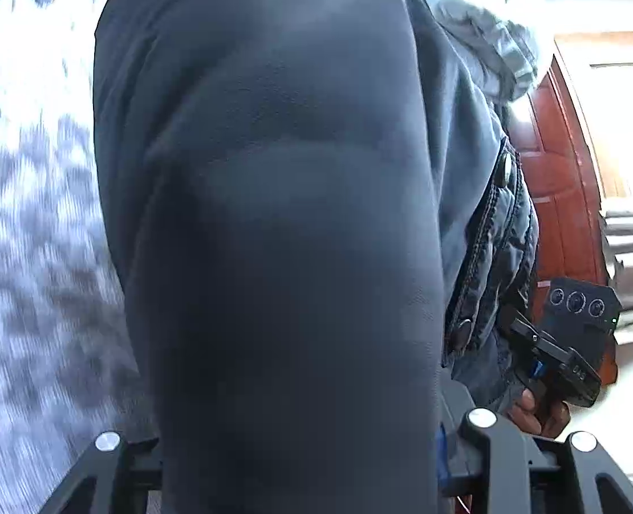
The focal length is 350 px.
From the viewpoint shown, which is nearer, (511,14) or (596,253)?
(511,14)

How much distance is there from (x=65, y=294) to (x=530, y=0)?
114.6 cm

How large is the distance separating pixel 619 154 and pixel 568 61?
1.566 feet

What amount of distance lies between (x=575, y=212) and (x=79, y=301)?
1452 millimetres

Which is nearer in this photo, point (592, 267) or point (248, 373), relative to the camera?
point (248, 373)

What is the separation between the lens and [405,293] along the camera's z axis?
65mm

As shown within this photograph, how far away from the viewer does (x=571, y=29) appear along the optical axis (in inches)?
41.98

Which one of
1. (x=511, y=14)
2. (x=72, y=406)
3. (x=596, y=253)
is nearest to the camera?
(x=72, y=406)

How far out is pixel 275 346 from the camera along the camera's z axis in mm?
61

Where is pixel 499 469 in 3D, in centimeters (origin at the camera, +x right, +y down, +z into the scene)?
(3.8, 4.5, 5.6)

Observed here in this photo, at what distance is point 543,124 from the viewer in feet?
3.73

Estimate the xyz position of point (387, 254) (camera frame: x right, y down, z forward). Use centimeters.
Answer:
(1.3, -0.1, 6.4)

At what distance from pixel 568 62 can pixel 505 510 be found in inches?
68.50

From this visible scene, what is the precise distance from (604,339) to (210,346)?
9.23 inches

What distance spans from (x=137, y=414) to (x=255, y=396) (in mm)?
160

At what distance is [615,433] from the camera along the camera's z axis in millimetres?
940

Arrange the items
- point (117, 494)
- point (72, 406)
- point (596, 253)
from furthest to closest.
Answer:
point (596, 253), point (72, 406), point (117, 494)

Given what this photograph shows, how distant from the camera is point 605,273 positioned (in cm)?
99.2

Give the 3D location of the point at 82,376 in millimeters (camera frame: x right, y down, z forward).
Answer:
(-125, 61, 147)

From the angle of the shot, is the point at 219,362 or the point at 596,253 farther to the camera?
the point at 596,253

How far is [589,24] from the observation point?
1.01 m

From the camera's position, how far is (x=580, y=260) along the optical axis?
1046 millimetres

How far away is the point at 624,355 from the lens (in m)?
0.98
